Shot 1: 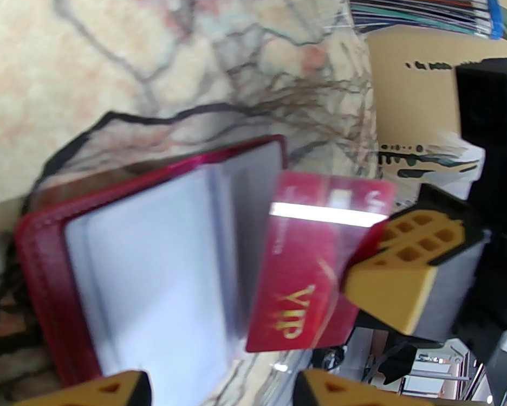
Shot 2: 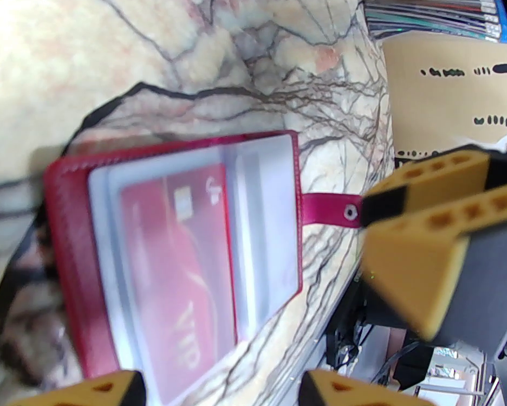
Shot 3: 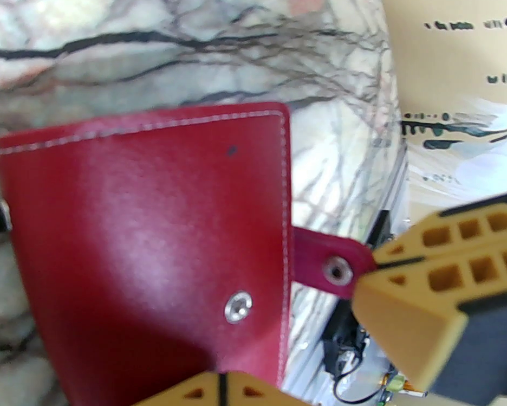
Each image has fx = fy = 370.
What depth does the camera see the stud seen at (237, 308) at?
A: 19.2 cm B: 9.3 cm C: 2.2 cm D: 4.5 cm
B
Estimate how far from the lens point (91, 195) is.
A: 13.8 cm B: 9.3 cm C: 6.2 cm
C
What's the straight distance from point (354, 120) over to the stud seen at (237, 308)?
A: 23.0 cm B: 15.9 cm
A
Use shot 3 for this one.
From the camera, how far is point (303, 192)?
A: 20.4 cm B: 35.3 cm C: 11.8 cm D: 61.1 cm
A
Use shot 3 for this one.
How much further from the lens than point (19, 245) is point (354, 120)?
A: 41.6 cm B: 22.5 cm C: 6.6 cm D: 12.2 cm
B
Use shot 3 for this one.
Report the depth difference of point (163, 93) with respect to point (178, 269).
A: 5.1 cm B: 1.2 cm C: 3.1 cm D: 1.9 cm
C
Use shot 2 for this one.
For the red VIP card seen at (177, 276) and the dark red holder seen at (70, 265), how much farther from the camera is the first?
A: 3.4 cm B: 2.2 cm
A
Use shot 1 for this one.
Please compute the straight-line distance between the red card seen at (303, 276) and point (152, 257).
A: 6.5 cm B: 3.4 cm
A
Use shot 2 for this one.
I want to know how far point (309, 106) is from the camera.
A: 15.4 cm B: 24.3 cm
B
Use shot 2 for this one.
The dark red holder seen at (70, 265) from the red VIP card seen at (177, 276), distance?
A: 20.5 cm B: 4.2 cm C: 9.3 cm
B
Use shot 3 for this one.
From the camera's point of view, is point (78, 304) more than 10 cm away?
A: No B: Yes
A
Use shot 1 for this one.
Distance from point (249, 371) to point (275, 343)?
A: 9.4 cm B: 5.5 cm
B
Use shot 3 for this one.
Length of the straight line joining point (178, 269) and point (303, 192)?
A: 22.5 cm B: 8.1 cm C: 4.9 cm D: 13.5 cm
D
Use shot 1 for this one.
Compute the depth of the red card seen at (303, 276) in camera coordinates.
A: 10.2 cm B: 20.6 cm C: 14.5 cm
C
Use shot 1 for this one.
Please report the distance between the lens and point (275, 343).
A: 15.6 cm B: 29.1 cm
A
